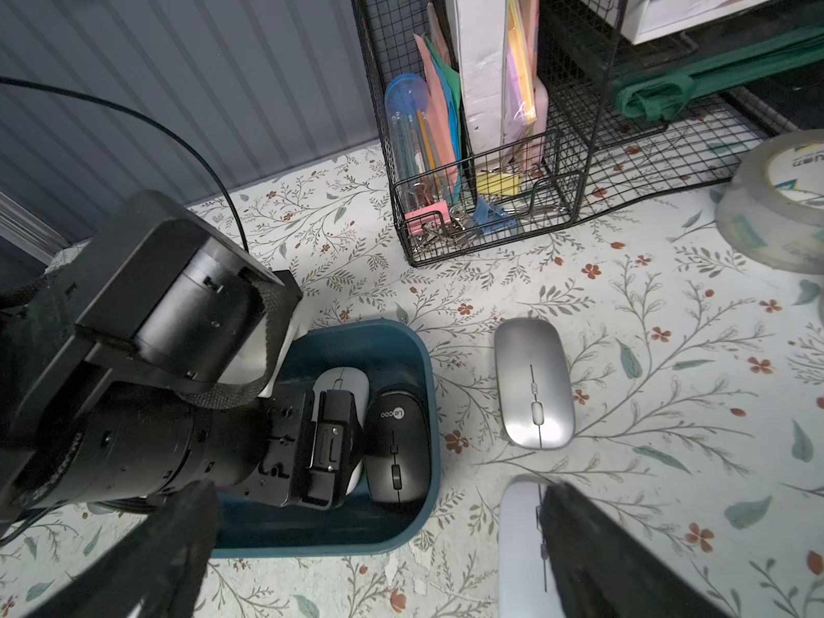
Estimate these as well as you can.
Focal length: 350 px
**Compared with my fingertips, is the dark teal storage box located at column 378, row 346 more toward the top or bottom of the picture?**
Top.

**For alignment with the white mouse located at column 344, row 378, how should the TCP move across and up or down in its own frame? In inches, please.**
Left 2 in, down 5 in.

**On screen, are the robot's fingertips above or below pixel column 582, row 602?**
Above.

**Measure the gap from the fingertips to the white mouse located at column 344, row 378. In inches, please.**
10 in.

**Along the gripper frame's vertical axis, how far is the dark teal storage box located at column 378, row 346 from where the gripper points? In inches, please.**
Down 4 in.

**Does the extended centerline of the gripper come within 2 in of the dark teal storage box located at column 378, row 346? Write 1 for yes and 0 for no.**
0

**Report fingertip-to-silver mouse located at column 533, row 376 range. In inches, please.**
9 in.

